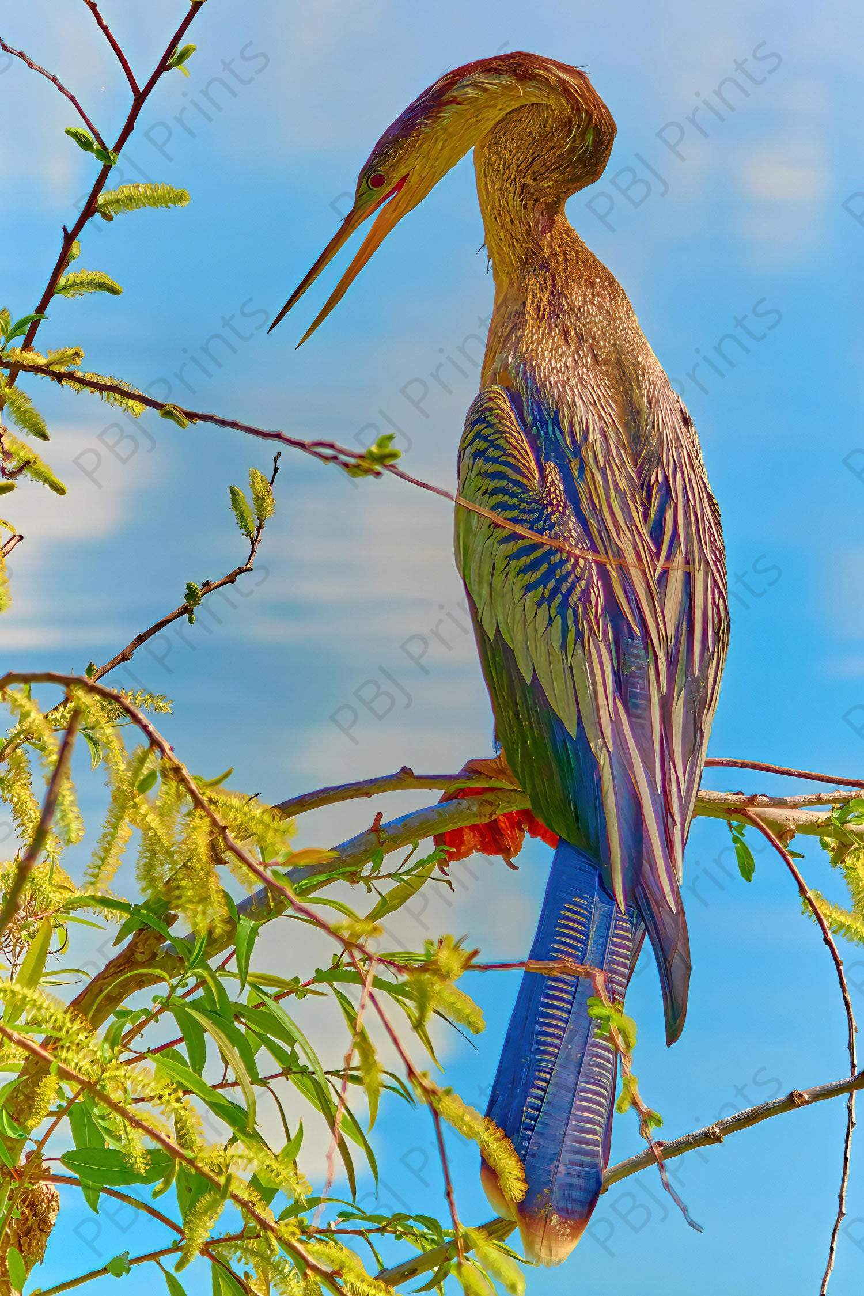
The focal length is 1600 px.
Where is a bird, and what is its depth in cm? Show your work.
Position in the image: (570, 597)
Edges: (516, 52), (570, 1250)
Span in the image = sqrt((570 - 516)^2 + (1250 - 52)^2) = 1199 px
Real span ≈ 70.0 cm
Distance = focal length * real span / span in the image = 1600 * 70.0 / 1199 = 93.4 cm
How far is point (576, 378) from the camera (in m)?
1.01
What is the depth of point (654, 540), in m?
0.99
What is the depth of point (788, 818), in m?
1.03
